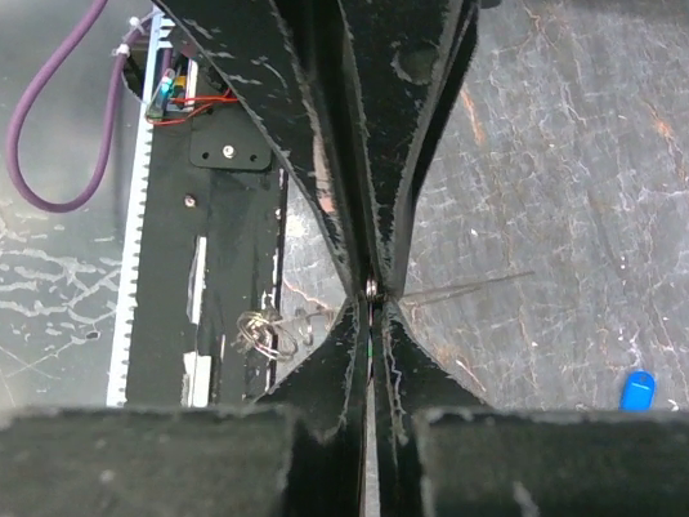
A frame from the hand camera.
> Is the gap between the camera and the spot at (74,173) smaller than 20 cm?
No
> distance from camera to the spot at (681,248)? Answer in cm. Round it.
Roughly 46 cm
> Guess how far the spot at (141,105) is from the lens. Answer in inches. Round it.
Roughly 19 in
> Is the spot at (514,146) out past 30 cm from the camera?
Yes
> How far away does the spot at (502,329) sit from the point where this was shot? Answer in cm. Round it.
Roughly 46 cm
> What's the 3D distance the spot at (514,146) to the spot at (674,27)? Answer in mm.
Roughly 196 mm
